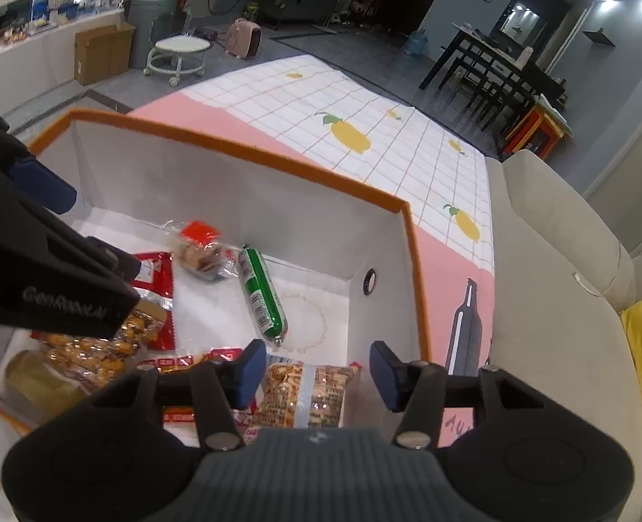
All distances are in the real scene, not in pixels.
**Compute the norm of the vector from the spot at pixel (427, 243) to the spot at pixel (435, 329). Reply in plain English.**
The distance is about 5.3 inches.

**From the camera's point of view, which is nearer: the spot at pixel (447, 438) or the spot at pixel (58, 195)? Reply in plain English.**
It's the spot at pixel (58, 195).

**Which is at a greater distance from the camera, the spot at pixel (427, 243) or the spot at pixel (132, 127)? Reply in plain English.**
It would be the spot at pixel (427, 243).

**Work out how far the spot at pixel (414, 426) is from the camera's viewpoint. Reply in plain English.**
Approximately 2.4 inches.

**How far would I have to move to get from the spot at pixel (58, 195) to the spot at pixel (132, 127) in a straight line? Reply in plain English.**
3.7 inches or so.

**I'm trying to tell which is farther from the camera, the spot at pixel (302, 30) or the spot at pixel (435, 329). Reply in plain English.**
The spot at pixel (302, 30) is farther.

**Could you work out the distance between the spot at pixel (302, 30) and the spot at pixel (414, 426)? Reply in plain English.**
~136.5 inches

